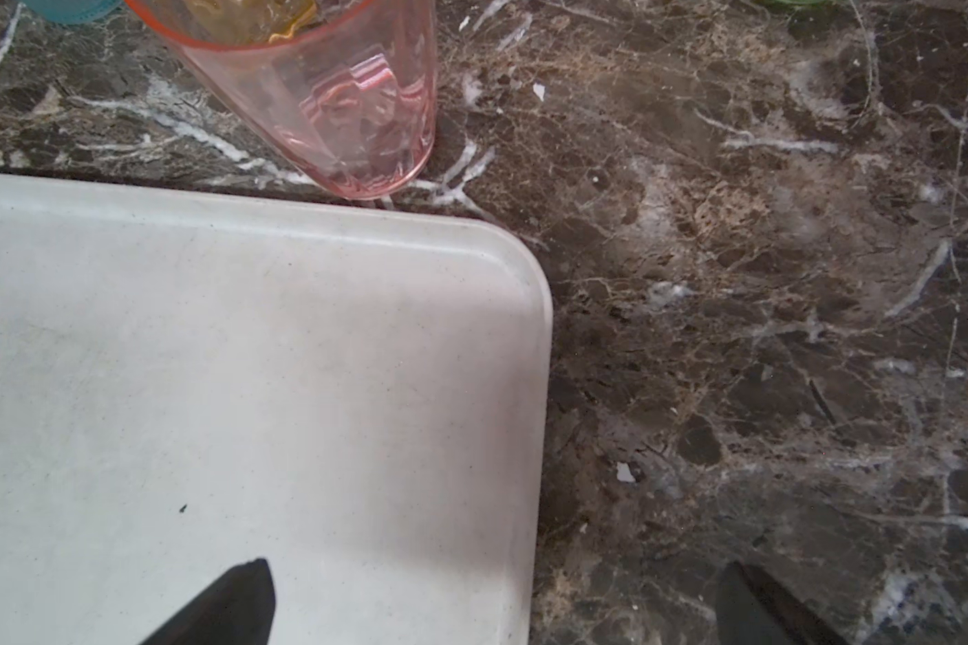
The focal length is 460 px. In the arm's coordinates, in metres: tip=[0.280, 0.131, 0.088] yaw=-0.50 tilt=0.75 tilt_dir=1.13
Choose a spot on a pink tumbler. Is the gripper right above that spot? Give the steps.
Pink tumbler: at (330, 78)
Going straight down, the gripper lands at: (503, 537)
Error right in the image ≈ -0.044 m
Error up in the image ≈ 0.116 m
Image right, in the arm's axes = (cos(yaw), sin(yaw)) = (cos(-0.50), sin(-0.50)) = (0.878, -0.479)
Image up, in the arm's axes = (-sin(yaw), cos(yaw)) = (0.479, 0.878)
Move = error right × image right + error up × image up = -0.044 × (0.878, -0.479) + 0.116 × (0.479, 0.878) = (0.017, 0.123) m
Goal = tip + move = (0.280, 0.131) + (0.017, 0.123) = (0.297, 0.254) m
Distance to move = √(0.017² + 0.123²) = 0.124 m
Lined up (within 0.02 m)? 0.124 ≥ 0.02, so no
